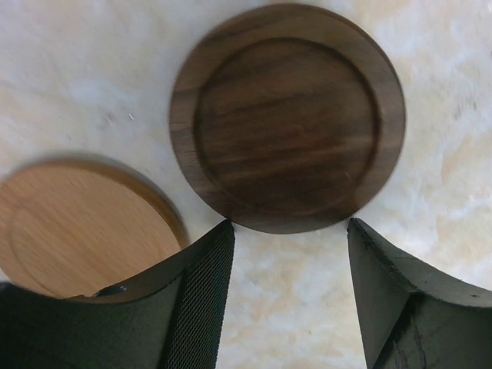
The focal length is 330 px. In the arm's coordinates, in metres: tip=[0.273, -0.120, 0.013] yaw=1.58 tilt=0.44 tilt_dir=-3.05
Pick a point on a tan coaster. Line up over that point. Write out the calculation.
Tan coaster: pixel (82, 227)
Spot straight below the gripper: (290, 227)
Offset right in the picture ≈ -0.093 m
Offset up in the picture ≈ 0.001 m
Picture right, in the arm's axes = (cos(yaw), sin(yaw)) = (cos(1.58), sin(1.58)) = (-0.009, 1.000)
Picture up, in the arm's axes = (-sin(yaw), cos(yaw)) = (-1.000, -0.009)
Move = offset right × picture right + offset up × picture up = -0.093 × (-0.009, 1.000) + 0.001 × (-1.000, -0.009) = (0.000, -0.093) m
Target = tip + move = (0.273, -0.120) + (0.000, -0.093) = (0.273, -0.213) m
Length of the move = √(0.000² + (-0.093)²) = 0.093 m
Already lined up (within 0.02 m)? 0.093 ≥ 0.02, so no
